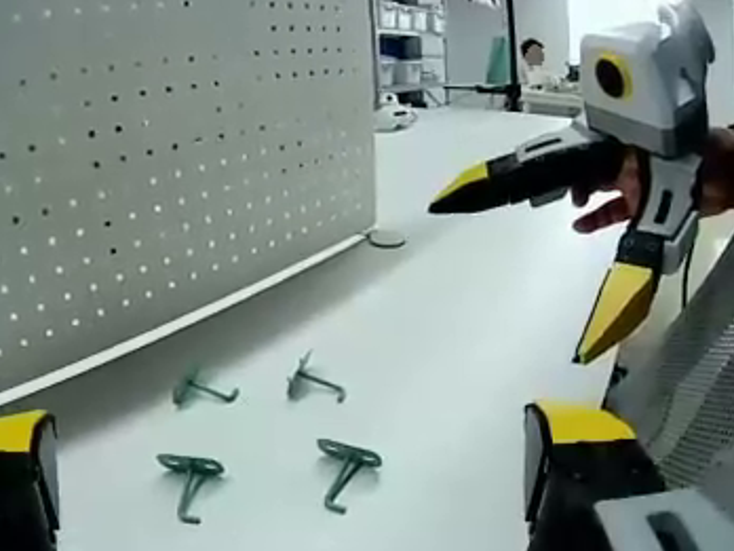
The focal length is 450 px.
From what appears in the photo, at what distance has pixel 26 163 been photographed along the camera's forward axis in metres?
0.253

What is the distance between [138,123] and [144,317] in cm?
18.0

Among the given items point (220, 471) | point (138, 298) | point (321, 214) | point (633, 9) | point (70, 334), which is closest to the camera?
point (220, 471)

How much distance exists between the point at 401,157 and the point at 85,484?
3.244 ft

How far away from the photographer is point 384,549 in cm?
22.4

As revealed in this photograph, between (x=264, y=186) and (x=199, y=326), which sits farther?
(x=264, y=186)

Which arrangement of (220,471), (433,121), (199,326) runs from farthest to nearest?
(433,121) > (199,326) > (220,471)

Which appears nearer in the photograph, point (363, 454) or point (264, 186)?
point (363, 454)

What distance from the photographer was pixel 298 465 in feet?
0.924

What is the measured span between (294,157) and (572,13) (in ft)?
18.499

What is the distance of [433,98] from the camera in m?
4.551

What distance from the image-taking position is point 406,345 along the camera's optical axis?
40.6 centimetres

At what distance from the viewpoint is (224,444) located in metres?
0.292

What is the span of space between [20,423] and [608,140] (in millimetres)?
320

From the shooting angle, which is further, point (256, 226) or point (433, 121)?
point (433, 121)

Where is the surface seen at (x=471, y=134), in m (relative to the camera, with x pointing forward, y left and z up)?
(1.365, -0.348, 0.440)

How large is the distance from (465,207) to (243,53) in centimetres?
26.4

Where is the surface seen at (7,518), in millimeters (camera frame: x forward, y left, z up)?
(52, 60, -48)

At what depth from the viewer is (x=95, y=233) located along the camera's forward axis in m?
0.319

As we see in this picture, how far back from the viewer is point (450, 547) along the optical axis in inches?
8.81

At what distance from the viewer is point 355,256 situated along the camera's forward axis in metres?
0.576

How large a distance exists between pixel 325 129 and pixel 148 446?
1.277 feet

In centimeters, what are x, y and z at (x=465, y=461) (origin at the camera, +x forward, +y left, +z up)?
(28.4, -7.0, -12.8)
